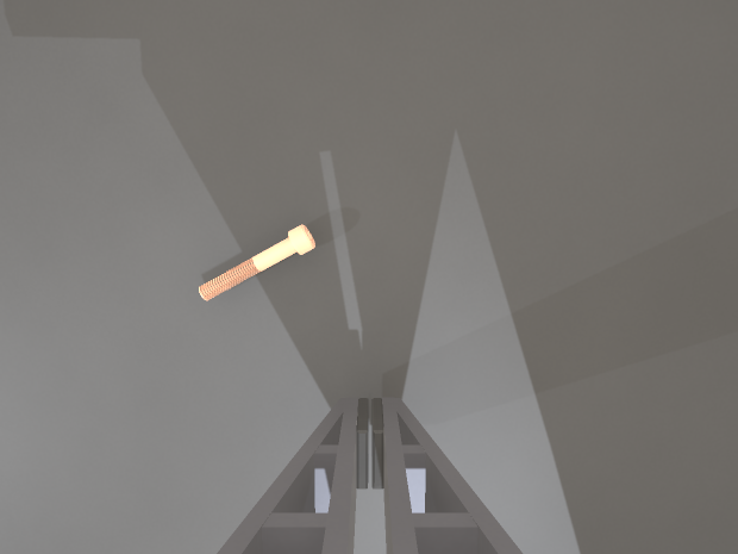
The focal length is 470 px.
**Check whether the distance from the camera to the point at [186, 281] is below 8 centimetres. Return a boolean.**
false

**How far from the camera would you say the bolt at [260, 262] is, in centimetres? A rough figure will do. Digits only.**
11

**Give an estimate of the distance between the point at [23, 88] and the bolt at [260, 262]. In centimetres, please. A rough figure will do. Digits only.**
7

